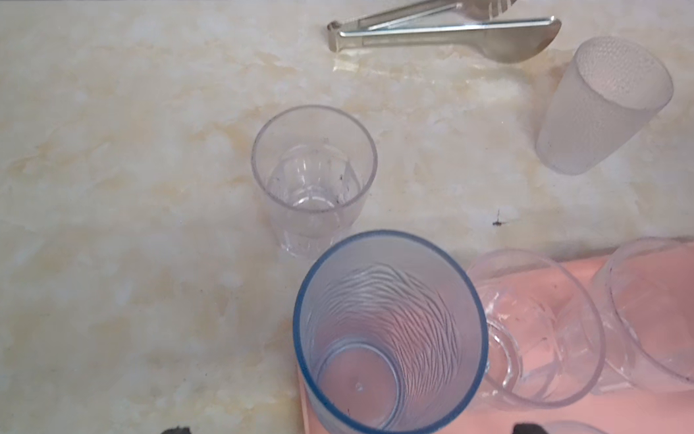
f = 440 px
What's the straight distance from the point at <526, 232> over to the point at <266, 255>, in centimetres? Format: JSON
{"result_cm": 22}
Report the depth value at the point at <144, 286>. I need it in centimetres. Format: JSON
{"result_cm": 33}
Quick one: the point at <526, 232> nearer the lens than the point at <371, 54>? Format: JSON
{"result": true}
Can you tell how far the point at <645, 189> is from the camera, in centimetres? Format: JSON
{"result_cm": 41}
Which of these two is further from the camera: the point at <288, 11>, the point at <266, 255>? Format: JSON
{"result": "point at <288, 11>"}
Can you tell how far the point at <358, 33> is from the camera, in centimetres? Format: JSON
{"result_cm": 45}
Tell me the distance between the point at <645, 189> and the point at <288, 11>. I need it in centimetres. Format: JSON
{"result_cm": 40}
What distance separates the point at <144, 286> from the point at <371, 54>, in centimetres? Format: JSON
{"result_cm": 31}
